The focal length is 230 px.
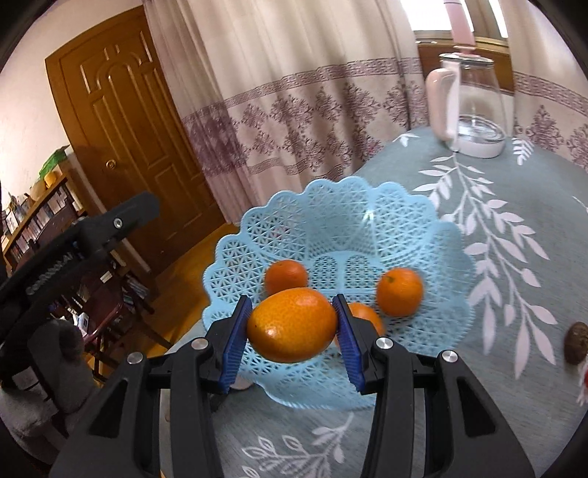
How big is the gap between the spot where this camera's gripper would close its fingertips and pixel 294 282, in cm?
5.6

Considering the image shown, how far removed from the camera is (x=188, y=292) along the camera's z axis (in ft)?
4.437

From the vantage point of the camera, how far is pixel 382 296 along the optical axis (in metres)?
0.160

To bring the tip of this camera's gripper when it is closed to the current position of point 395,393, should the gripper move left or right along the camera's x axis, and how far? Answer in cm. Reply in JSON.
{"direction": "right", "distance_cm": 2.9}

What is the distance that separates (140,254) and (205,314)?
169.2 centimetres

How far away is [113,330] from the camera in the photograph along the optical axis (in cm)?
89.1

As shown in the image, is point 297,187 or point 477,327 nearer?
point 477,327

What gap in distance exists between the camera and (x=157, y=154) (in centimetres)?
132.0

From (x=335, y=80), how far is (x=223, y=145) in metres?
0.885

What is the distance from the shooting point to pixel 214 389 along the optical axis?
0.201 ft

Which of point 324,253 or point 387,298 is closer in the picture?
point 387,298

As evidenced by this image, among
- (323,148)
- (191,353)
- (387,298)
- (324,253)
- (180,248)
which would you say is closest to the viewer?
(191,353)

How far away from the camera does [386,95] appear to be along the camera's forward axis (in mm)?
483

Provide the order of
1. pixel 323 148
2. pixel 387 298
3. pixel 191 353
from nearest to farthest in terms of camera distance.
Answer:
pixel 191 353 → pixel 387 298 → pixel 323 148

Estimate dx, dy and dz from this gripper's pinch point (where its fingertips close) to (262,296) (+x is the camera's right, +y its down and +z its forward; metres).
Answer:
(-0.028, 0.013, 0.075)

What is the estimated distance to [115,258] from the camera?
1.201 meters

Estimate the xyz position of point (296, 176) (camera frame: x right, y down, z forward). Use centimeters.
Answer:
(1.9, -31.1, 103.8)

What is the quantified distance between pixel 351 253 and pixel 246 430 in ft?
0.636

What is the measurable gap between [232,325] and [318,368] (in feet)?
0.299

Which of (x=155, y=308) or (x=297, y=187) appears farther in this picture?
(x=155, y=308)

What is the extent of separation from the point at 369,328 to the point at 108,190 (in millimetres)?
1713

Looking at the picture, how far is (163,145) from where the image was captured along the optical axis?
1323 millimetres

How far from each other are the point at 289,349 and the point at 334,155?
797 millimetres

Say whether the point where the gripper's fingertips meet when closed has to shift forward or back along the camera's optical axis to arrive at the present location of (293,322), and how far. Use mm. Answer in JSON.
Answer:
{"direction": "back", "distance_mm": 35}

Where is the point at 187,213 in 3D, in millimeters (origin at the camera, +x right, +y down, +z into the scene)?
(-813, -225, 1627)

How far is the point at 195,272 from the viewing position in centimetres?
149.4

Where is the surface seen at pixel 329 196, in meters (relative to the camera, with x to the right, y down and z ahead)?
(0.040, -0.049, 0.239)
